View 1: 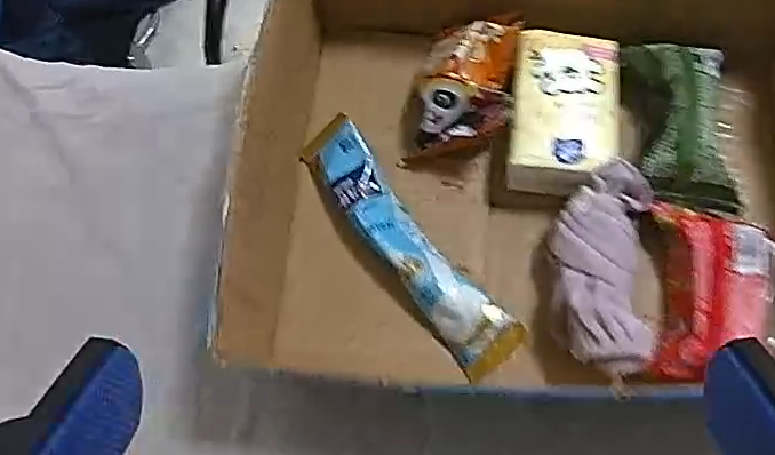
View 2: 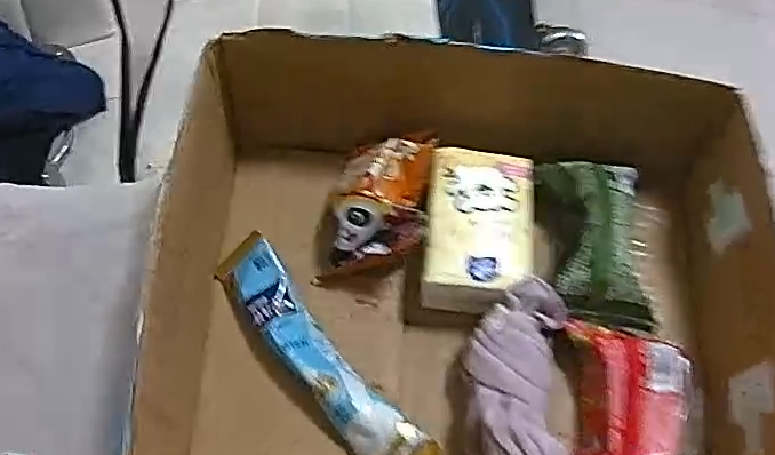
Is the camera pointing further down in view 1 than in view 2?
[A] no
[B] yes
B
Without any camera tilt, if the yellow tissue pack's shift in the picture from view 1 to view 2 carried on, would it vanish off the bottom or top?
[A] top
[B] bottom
B
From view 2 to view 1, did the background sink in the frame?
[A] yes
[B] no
B
